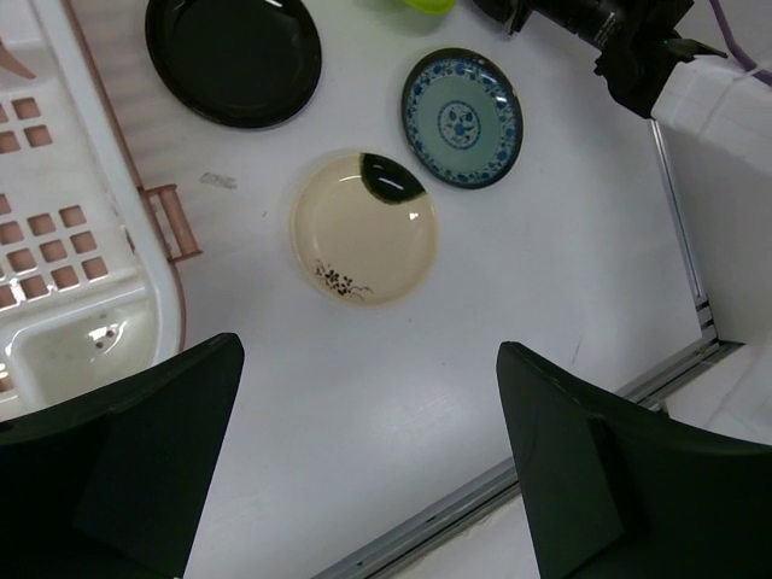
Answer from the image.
Horizontally, relative to the black plate at 239,60, is the cream plate at 363,214 left or right in the picture?
Answer:
right
Looking from the cream plate at 363,214 in the image, is the black plate at 239,60 up or down?
Answer:
up
Is the width of the cream plate at 363,214 under 10 centimeters?
Answer:
Nope.
